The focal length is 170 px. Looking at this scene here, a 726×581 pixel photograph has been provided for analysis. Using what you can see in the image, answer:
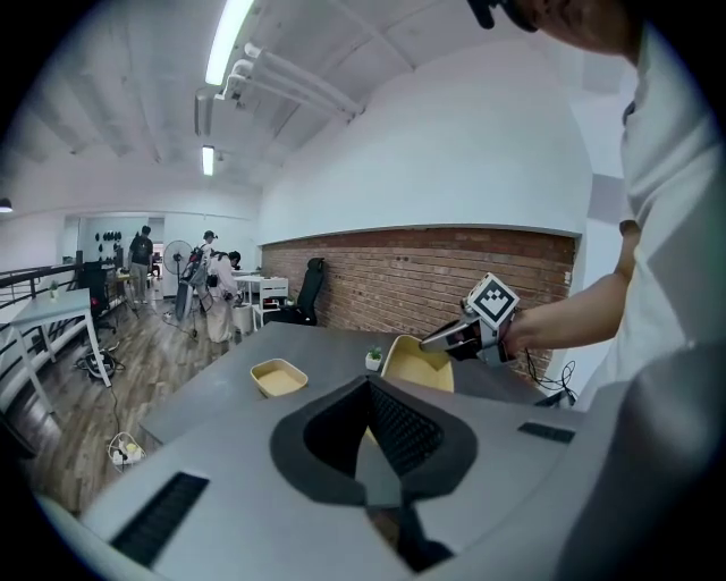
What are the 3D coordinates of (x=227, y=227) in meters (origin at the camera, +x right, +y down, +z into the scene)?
(-3.465, -1.659, 3.547)

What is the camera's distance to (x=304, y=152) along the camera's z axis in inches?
87.71

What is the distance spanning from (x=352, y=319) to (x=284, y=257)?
214.8 centimetres

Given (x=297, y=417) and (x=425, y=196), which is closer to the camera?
(x=297, y=417)

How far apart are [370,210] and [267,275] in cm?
360.7

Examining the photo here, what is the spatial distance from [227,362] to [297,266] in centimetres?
231.4

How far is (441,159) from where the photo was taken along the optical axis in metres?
0.88

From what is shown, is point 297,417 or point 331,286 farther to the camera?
point 331,286

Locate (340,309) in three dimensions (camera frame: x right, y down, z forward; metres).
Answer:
(-0.244, 0.190, 1.873)

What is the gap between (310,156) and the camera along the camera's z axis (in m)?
2.09

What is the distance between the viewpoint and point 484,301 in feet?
0.80

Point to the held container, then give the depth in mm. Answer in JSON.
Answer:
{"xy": [421, 364], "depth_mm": 322}

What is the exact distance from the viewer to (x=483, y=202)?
2.478 ft

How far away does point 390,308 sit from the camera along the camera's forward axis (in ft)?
4.61

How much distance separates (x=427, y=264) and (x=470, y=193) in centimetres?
54.2

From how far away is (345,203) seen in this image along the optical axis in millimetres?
1554

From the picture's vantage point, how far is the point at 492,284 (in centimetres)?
24.1
